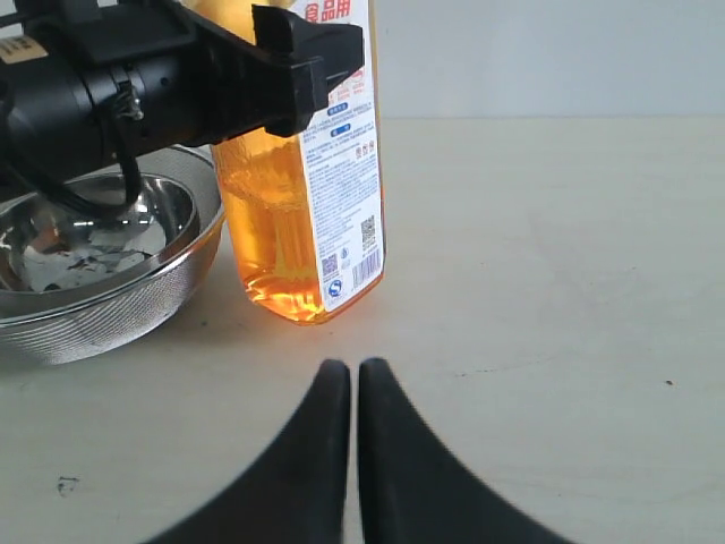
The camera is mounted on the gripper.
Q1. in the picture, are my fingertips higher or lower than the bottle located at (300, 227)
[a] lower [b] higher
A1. a

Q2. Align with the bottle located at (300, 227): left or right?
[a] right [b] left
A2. b

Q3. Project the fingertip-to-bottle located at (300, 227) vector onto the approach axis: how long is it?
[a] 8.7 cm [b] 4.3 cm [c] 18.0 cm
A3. c

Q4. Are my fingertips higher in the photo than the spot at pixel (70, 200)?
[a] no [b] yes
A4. a

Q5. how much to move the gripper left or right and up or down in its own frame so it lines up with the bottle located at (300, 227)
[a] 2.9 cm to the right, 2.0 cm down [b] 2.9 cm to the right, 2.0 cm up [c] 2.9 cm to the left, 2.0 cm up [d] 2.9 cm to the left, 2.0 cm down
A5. d

